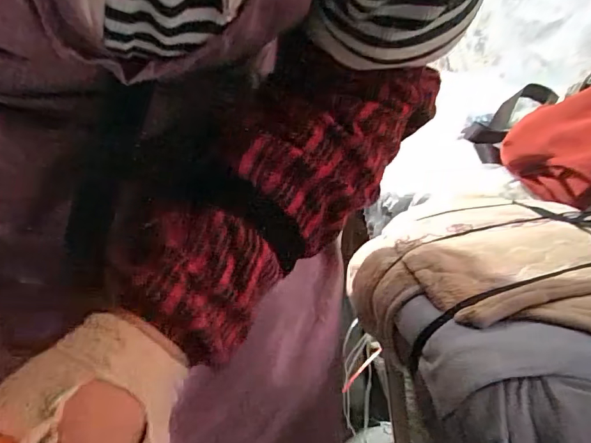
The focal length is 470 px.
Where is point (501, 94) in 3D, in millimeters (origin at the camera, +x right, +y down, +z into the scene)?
(467, -286, 1040)

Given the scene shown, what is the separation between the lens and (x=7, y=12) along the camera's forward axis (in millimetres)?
189

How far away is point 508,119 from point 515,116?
1.2cm

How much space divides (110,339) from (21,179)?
0.15 m

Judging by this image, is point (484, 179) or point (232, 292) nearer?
point (232, 292)

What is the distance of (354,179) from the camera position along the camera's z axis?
0.28 meters

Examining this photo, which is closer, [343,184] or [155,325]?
[155,325]

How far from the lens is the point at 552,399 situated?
0.727 ft

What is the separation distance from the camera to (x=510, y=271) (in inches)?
13.92

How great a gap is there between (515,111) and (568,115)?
215 millimetres

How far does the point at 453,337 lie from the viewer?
0.29m

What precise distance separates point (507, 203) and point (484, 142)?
0.21m

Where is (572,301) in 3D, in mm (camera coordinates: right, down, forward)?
(174, 50, 272)

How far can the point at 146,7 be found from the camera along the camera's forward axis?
0.20 meters

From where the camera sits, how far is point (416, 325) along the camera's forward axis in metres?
0.34

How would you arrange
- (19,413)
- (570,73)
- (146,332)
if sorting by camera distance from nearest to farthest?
(19,413), (146,332), (570,73)

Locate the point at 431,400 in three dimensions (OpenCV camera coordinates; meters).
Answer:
(0.083, 0.109, 0.269)

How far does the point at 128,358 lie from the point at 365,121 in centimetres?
18.1

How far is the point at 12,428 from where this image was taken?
7.35 inches

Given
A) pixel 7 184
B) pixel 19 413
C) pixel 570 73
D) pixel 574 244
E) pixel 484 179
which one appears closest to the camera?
pixel 19 413

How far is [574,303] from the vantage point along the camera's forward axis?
27.0 cm

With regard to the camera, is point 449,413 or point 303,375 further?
point 303,375

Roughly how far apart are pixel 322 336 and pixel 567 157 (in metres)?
0.41
